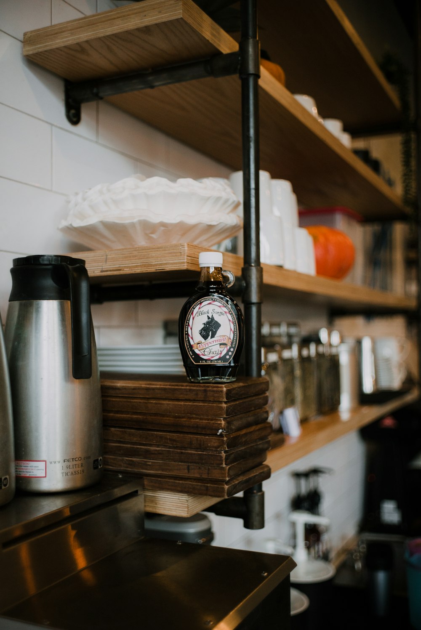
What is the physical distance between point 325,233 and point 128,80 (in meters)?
0.88

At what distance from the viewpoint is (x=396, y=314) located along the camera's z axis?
265 cm

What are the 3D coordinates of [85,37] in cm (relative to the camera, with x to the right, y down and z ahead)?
(-19, -43, 92)

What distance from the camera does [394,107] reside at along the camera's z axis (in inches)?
84.6

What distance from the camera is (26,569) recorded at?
2.08ft

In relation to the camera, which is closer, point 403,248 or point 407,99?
point 407,99

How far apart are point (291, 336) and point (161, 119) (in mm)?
721

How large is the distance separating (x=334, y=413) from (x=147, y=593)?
4.05ft

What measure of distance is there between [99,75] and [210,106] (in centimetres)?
23

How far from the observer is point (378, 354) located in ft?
8.14

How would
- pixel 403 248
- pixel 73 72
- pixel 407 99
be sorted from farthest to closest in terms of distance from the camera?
pixel 403 248, pixel 407 99, pixel 73 72

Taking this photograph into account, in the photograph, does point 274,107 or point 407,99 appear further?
point 407,99

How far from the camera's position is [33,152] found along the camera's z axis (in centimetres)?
102

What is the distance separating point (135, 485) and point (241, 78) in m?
0.66

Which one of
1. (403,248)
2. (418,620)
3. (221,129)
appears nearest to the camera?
(221,129)

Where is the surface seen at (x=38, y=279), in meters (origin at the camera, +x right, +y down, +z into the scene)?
(-0.22, -0.04, 0.76)

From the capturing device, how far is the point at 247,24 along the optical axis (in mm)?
967

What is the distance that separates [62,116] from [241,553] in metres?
0.80

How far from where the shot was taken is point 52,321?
2.47 feet

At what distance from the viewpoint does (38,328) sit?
749 mm

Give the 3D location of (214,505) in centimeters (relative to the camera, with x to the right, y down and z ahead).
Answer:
(1, 32, 100)

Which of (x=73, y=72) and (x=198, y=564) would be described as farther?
(x=73, y=72)

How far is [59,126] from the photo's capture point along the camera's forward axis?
1.08 m
